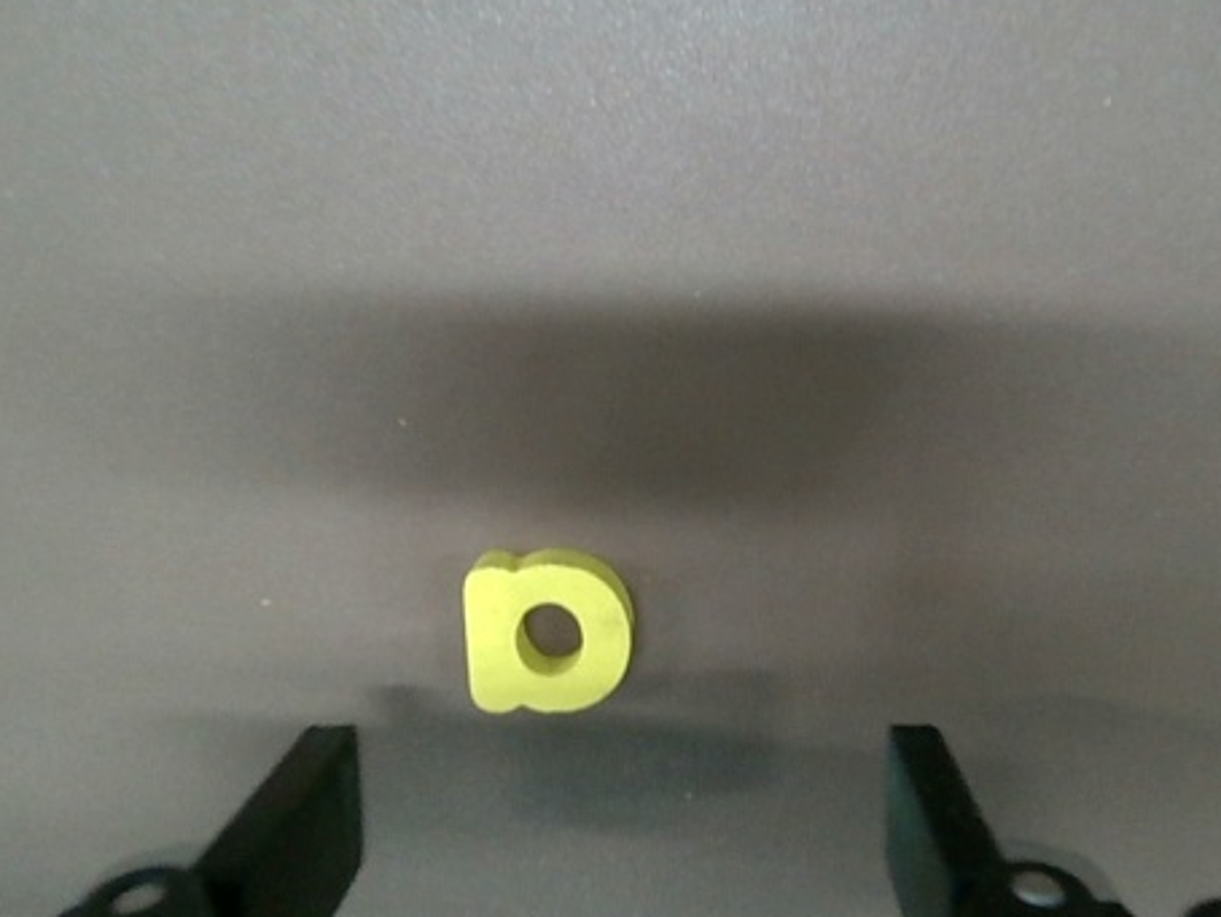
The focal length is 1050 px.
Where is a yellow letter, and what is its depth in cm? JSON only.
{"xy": [509, 670], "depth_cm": 16.2}
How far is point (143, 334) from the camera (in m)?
0.155
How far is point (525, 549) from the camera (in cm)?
16.3
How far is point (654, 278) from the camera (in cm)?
15.5
